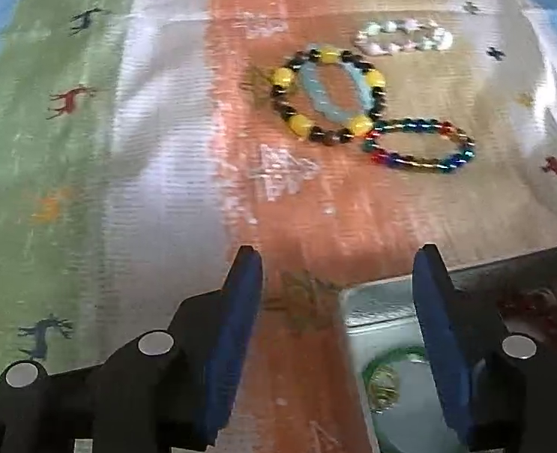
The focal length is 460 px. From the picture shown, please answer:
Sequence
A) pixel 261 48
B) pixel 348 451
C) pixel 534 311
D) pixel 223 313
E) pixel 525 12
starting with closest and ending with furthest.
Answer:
pixel 223 313 < pixel 348 451 < pixel 534 311 < pixel 261 48 < pixel 525 12

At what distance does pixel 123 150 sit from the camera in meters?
0.27

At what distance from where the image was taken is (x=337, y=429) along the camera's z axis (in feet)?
0.69

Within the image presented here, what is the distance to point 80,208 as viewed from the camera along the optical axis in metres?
0.25

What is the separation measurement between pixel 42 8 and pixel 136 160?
199mm

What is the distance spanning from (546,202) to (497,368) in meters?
0.24

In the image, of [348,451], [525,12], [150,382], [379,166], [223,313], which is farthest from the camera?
[525,12]

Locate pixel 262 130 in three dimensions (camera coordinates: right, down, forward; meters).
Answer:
(-0.010, -0.060, 0.289)

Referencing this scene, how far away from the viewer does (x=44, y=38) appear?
1.036 ft

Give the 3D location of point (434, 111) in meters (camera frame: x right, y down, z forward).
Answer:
(0.110, -0.080, 0.305)

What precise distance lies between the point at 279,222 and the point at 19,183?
166 mm

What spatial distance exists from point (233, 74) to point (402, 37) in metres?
0.14

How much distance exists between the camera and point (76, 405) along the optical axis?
0.236ft

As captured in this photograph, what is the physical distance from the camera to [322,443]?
0.675 ft

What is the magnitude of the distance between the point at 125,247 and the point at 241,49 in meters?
0.17

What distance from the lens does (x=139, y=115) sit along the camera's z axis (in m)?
0.29

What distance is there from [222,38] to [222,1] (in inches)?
1.93

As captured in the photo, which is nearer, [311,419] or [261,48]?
[311,419]

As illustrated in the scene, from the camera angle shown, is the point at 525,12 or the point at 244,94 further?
the point at 525,12

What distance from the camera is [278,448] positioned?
20.3 centimetres

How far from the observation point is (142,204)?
25.7cm

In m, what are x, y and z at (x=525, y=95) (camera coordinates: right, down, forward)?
(0.190, -0.097, 0.309)
